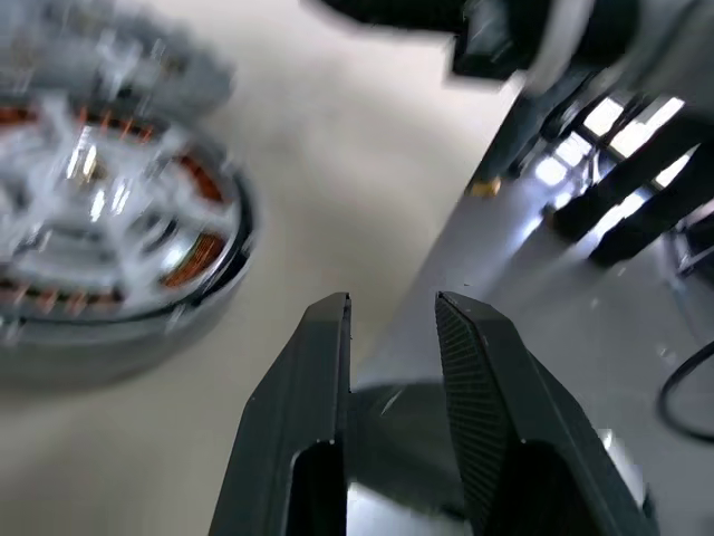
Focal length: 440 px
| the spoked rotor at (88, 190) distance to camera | 12.4 centimetres |
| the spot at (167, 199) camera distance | 13.7 centimetres |
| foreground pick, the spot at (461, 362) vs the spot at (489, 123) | the spot at (461, 362) |
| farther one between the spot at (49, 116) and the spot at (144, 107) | the spot at (144, 107) |
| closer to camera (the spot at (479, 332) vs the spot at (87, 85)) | the spot at (479, 332) |
